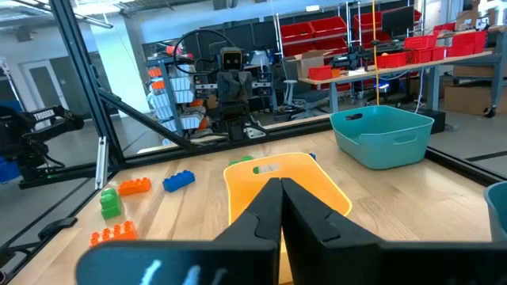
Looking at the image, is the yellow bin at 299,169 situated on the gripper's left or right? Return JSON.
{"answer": "right"}
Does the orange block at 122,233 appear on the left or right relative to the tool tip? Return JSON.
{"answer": "left"}
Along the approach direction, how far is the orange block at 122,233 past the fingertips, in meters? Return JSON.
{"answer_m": 0.22}
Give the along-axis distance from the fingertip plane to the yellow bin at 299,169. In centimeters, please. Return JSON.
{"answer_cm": 27}
